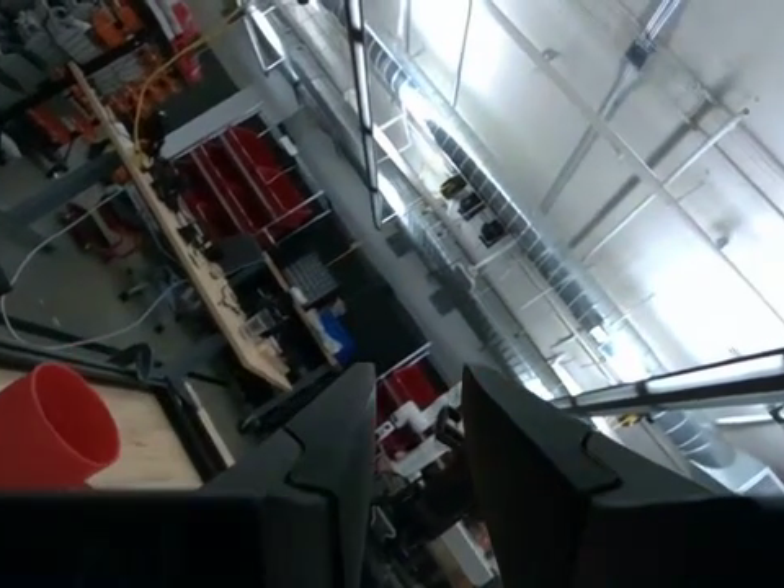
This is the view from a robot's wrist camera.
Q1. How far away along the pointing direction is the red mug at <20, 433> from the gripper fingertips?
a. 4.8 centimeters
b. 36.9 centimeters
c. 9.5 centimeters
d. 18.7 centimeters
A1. d.

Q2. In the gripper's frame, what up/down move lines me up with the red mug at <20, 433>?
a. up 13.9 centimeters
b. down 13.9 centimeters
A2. b.

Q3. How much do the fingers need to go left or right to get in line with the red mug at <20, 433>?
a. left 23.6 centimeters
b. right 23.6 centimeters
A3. a.

